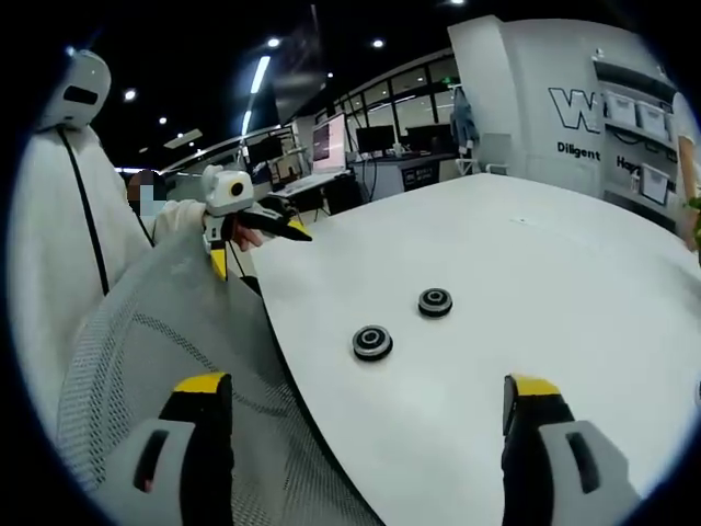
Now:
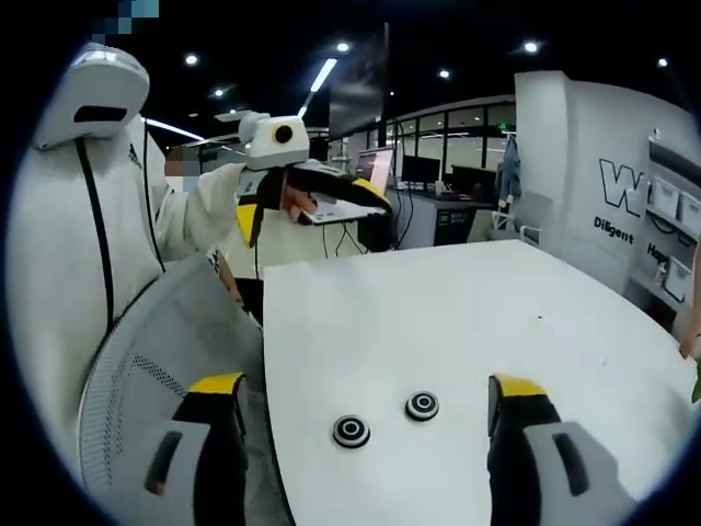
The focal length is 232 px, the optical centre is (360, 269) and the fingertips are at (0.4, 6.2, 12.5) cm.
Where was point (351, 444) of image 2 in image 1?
[374, 354]
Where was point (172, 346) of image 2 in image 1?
[171, 304]
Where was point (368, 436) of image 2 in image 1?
[391, 343]
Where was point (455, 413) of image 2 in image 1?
[468, 306]
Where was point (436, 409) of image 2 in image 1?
[449, 302]
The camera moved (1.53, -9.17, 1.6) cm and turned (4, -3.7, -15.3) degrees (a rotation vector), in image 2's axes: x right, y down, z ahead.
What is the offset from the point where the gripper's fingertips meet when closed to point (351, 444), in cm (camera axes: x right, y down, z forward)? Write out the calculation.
Match in image 1: (374, 354)
Lens distortion: too large to triangulate
Depth by eye ≈ 20.7 cm
Right of the camera ≈ -1.0 cm
Down from the camera ≈ 19.7 cm
From the fingertips = (right, down, depth) - fingertips = (-1.0, 19.7, 20.7) - (0.4, 6.2, 12.5) = (-1.4, 13.5, 8.2) cm
Between the fingers? no
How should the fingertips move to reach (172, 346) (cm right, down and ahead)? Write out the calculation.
Match in image 1: (171, 304)
Lens distortion: too large to triangulate
Depth by eye ≈ 18.9 cm
Right of the camera ≈ -21.6 cm
Down from the camera ≈ 8.9 cm
From the fingertips = (right, down, depth) - fingertips = (-21.6, 8.9, 18.9) - (0.4, 6.2, 12.5) = (-22.0, 2.7, 6.4) cm
Between the fingers? no
